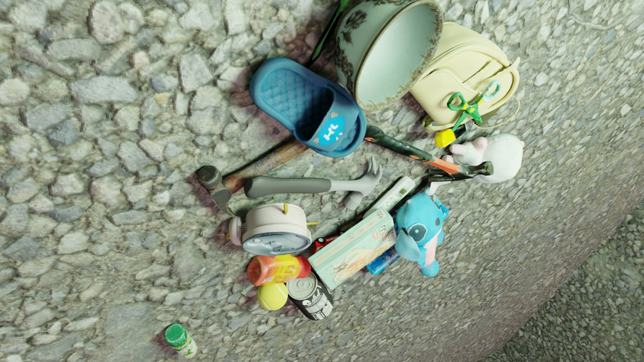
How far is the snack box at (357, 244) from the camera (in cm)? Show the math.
Opposite edges: (316, 274), (392, 218)
Actual size parallel to the image plane ≈ 20.5 cm
Apparent size = √((392 - 316)² + (274 - 218)²) = 94 px
Focal length ≈ 460 px
Depth = focal length · actual size / apparent size = 460 · 20.5 / 94 = 100.3 cm
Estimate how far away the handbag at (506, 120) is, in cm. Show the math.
Opposite edges: (478, 128), (518, 98)
Actual size parallel to the image plane ≈ 9.4 cm
Apparent size = √((518 - 478)² + (128 - 98)²) = 50 px
Depth = focal length · actual size / apparent size = 460 · 9.4 / 50 = 86.5 cm
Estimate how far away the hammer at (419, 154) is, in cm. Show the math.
Opposite edges: (365, 134), (492, 173)
Actual size parallel to the image plane ≈ 25.8 cm
Apparent size = √((492 - 365)² + (173 - 134)²) = 133 px
Depth = focal length · actual size / apparent size = 460 · 25.8 / 133 = 89.2 cm
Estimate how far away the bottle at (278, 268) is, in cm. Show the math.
Opposite edges: (246, 272), (310, 264)
Actual size parallel to the image plane ≈ 13.1 cm
Apparent size = √((310 - 246)² + (272 - 264)²) = 64 px
Depth = focal length · actual size / apparent size = 460 · 13.1 / 64 = 94.2 cm
